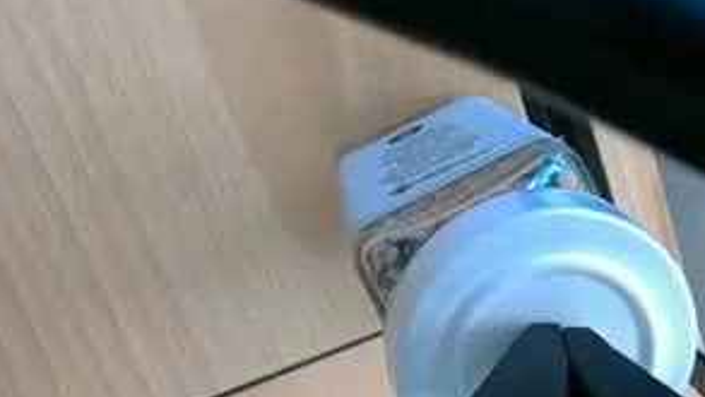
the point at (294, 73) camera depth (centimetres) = 20.4
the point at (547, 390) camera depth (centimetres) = 8.0
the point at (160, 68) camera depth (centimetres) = 20.2
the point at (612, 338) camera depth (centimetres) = 10.7
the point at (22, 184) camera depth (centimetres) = 20.7
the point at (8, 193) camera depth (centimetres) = 20.8
